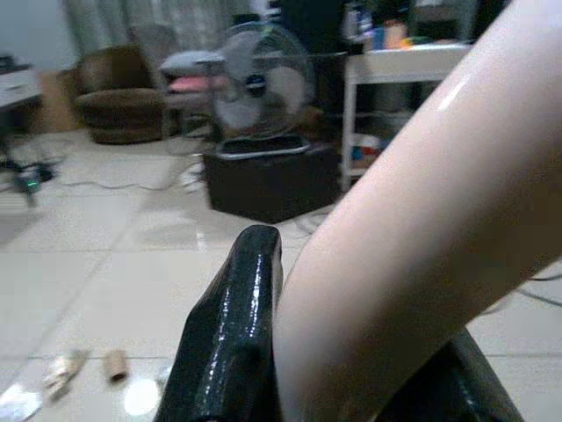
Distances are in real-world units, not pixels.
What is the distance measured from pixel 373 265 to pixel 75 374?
1.097 m

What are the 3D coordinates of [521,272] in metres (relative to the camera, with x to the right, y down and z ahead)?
(0.042, 0.011, 0.062)

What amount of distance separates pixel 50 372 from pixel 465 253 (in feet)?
3.793

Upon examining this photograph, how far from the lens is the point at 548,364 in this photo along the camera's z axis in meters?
0.874

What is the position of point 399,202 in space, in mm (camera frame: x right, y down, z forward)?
(21, -1, 64)

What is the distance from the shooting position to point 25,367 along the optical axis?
95.2 cm

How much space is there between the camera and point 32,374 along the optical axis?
0.933 m

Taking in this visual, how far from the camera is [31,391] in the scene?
35.12 inches

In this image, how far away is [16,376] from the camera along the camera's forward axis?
3.046 ft

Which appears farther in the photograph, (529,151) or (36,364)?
(36,364)

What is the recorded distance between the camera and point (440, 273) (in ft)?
0.204

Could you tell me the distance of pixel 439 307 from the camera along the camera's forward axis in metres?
0.065

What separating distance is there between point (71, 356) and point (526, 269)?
3.692 feet

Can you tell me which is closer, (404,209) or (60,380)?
(404,209)

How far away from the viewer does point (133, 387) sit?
0.887 meters

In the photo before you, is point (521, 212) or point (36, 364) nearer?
point (521, 212)

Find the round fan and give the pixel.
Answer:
(258, 83)

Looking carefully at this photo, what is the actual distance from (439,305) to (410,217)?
1.8 centimetres
